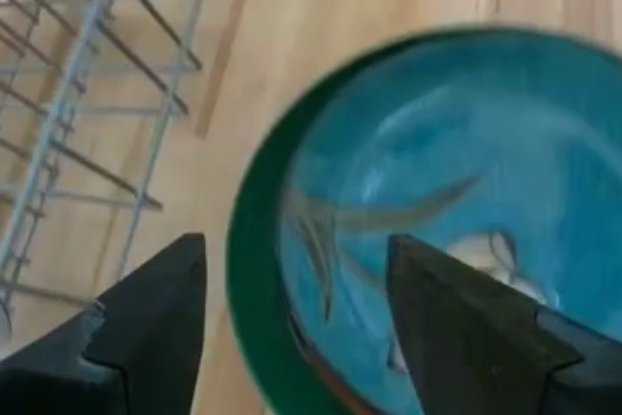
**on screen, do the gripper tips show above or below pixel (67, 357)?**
The gripper tips appear above pixel (67, 357) in the camera image.

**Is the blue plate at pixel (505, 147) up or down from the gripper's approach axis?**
To aim directly at the blue plate at pixel (505, 147), the end effector must shift, in its own frame, down.

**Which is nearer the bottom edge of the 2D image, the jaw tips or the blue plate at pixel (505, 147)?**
The jaw tips are closer to the bottom edge than the blue plate at pixel (505, 147).

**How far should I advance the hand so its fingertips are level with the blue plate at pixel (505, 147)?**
The blue plate at pixel (505, 147) is 18.0 centimeters ahead.

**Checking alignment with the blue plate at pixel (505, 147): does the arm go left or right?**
Should be right.

